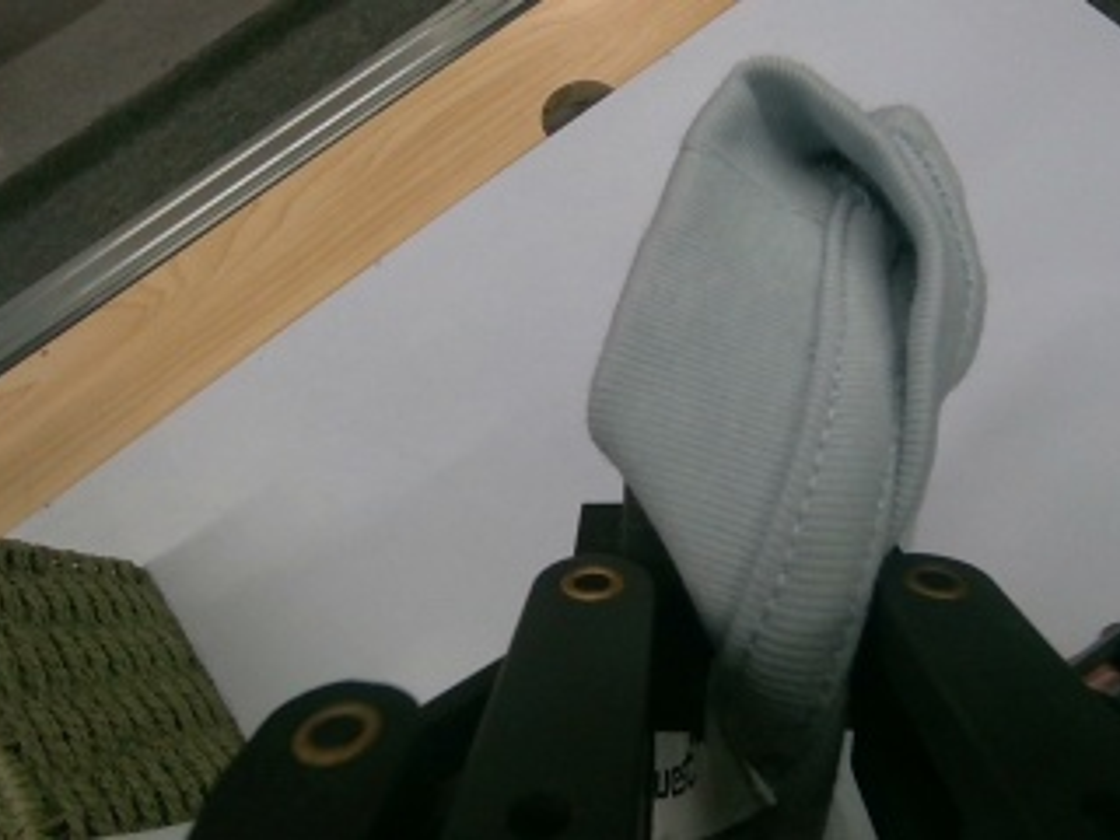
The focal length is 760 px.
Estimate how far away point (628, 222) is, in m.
0.398
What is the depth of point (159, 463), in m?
0.373
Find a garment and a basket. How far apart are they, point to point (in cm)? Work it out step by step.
Garment: at (789, 351), depth: about 8.0 cm
Basket: at (68, 736), depth: about 25.3 cm
Gap in the image plane: about 23.6 cm
Depth gap = 25.3 - 8.0 = 17.3 cm
Distance = sqrt(gap in the image plane^2 + depth gap^2) = sqrt(23.6^2 + 17.3^2) = 29.3 cm
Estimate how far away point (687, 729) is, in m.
0.085
